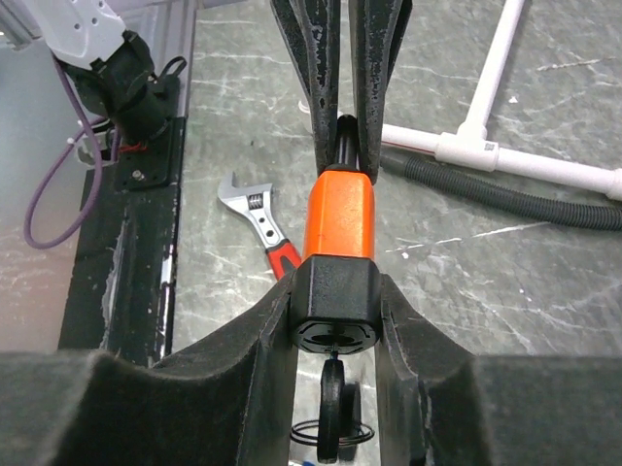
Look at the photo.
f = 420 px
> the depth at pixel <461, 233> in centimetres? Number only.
44.5
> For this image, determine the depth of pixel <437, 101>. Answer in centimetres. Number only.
53.7
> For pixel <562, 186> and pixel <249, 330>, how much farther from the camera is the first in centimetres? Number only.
35.0
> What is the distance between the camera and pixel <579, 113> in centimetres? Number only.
48.6
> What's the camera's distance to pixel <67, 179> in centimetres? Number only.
59.0
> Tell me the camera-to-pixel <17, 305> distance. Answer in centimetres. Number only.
51.1
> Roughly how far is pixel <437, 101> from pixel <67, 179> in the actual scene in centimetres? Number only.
50.0
